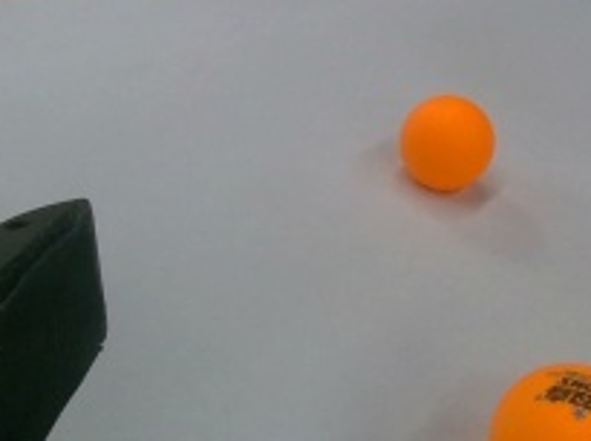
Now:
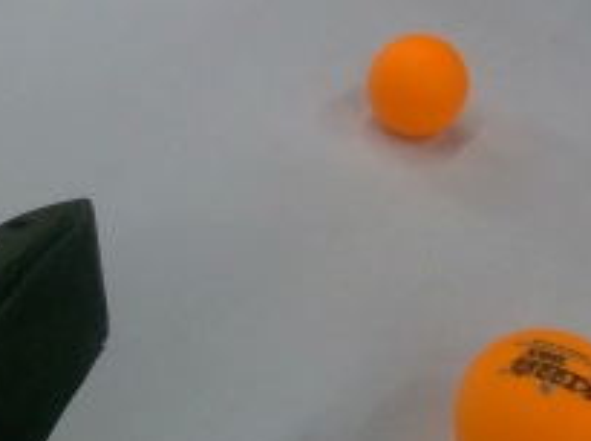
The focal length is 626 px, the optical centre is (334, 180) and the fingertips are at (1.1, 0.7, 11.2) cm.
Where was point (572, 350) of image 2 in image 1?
out of view
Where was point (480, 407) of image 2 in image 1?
[516, 430]
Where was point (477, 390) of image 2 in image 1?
[513, 414]
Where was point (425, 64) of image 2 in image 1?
[455, 123]
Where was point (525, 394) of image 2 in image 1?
[560, 418]
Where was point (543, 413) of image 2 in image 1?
[577, 436]
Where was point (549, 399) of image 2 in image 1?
[582, 423]
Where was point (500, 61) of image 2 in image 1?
[520, 126]
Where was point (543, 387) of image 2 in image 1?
[577, 413]
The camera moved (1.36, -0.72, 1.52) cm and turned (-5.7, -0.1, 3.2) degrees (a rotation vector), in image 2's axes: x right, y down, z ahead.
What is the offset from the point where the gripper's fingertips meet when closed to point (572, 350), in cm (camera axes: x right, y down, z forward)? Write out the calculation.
Same point in image 1: out of view, so can't triangulate
Estimated depth ≈ 12.7 cm
Right of the camera = (x - centre x) · depth / focal length = (572 - 334) · 12.7 / 626 = 4.8 cm
Down from the camera = (y - centre y) · depth / focal length = (350 - 180) · 12.7 / 626 = 3.4 cm
Offset = (right, down, depth) - fingertips = (4.8, 3.4, 12.7) - (1.1, 0.7, 11.2) = (3.7, 2.7, 1.5) cm
Is that point where the fingertips would close? no
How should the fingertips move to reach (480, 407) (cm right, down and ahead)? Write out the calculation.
Same point in image 1: (516, 430)
Lens distortion: small
Without the rotation = (516, 430) rotated by (5.7, 0.1, -3.2) degrees = (523, 350)
Shift in y = 350 - 407 = -57 px
Pixels from centre = 350 - 180 = 170 px
Depth = (focal length · move down - pixels from centre · move ahead) / shift = (626 · (-0.72) - 170 · 1.52) / (-57) = (-450.72 - 258.4) / (-57) = -709.12 / (-57) = 12.4 cm
Right of the camera = (x - centre x) · depth / focal length = (480 - 334) · 12.4 / 626 = 2.9 cm
Down from the camera = (y - centre y) · depth / focal length = (407 - 180) · 12.4 / 626 = 4.5 cm
Offset = (right, down, depth) - fingertips = (2.9, 4.5, 12.4) - (1.1, 0.7, 11.2) = (1.8, 3.8, 1.2) cm
Is that point where the fingertips would close? no
